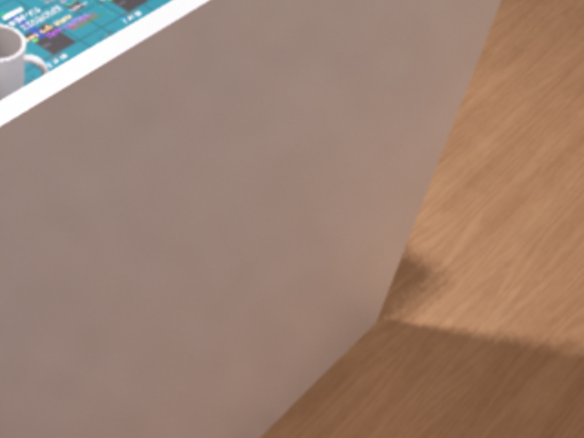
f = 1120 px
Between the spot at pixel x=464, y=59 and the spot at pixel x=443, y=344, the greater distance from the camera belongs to the spot at pixel x=443, y=344.
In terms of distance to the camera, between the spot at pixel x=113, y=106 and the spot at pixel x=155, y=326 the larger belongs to the spot at pixel x=155, y=326.
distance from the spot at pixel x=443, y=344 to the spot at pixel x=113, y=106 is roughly 1.45 m
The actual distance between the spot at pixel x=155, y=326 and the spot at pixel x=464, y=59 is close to 0.72 m.
